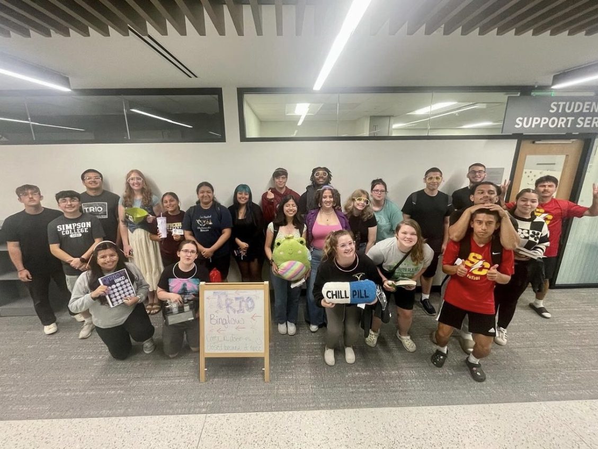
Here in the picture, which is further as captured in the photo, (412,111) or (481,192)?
(412,111)

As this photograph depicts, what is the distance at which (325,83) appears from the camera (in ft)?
9.34

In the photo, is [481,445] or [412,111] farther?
[412,111]

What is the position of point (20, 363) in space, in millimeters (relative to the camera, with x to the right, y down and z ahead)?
(-2643, 1314, 2217)

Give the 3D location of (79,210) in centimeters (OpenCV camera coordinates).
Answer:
(-234, -15, 251)

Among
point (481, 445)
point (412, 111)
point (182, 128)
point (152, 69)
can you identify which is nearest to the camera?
point (481, 445)

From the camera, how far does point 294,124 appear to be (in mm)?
4968

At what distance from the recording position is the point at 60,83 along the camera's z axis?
2467mm

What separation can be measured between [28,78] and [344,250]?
10.5 feet

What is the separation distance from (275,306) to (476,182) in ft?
9.16

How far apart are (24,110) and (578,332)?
6.86 m

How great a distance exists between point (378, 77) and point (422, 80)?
584 mm

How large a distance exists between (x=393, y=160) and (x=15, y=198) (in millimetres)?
4914

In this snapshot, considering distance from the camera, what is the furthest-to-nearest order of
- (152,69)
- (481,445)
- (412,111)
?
(412,111), (152,69), (481,445)

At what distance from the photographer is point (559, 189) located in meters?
3.38

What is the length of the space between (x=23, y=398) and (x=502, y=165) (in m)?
5.58

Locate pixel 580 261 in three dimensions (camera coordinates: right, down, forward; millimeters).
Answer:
(4013, 525, 3607)

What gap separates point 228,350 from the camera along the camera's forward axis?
208cm

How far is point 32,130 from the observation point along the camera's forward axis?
2.85m

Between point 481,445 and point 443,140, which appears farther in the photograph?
point 443,140

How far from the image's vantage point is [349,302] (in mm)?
2000

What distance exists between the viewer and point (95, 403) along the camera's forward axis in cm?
186

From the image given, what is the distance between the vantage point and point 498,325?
2586 mm
